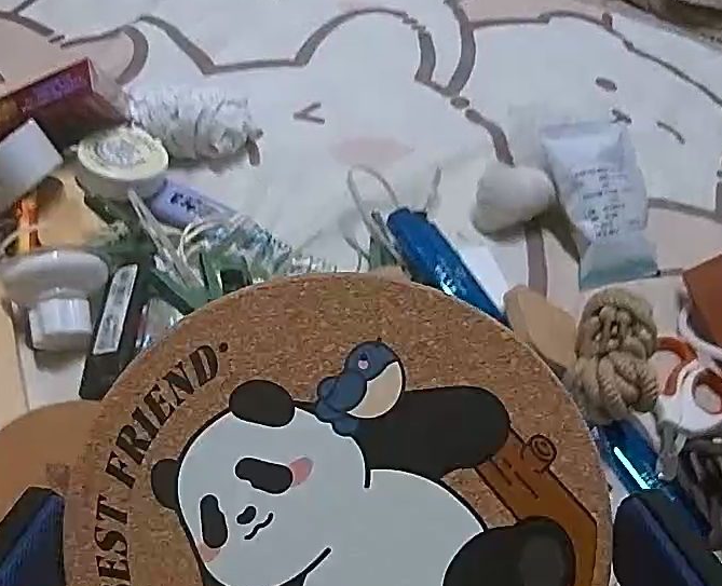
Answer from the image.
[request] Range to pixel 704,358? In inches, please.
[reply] 13.1 inches
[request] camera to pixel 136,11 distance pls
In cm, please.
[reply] 51.3 centimeters
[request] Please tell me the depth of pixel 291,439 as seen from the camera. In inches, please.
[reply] 4.3 inches
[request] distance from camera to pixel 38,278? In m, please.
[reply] 0.272 meters
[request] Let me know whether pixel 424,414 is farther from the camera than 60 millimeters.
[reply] yes
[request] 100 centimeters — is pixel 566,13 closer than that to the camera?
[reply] yes
